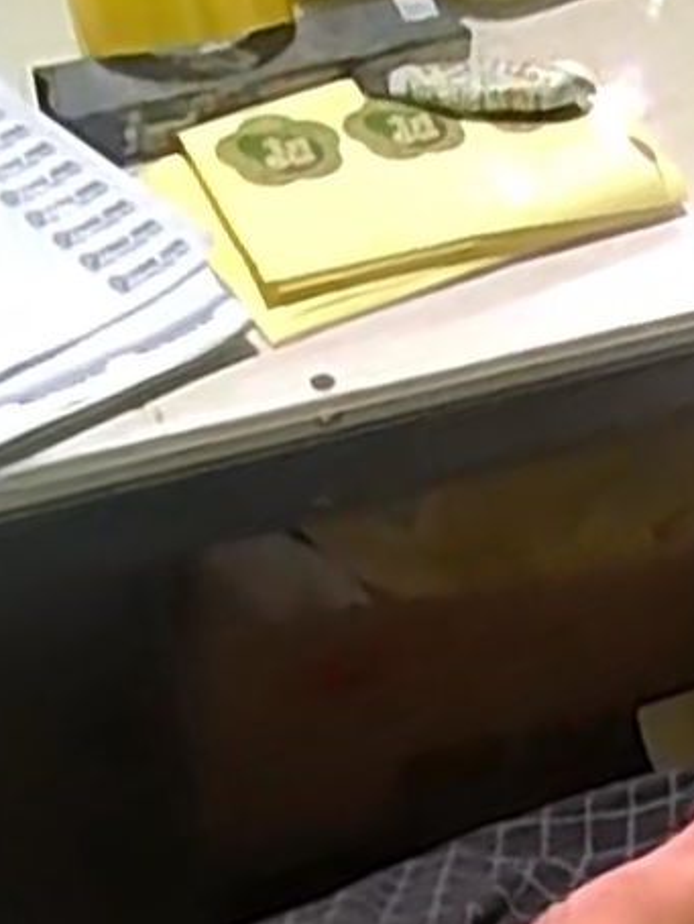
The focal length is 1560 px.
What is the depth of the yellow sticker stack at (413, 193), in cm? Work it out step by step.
Endpoints: (211, 260), (636, 124)
Real span ≈ 19.9 cm
Span in pixels = √((636 - 211)² + (260 - 124)²) = 446 px
Depth = focal length × real span / span in pixels = 1560 × 19.9 / 446 = 69.6 cm
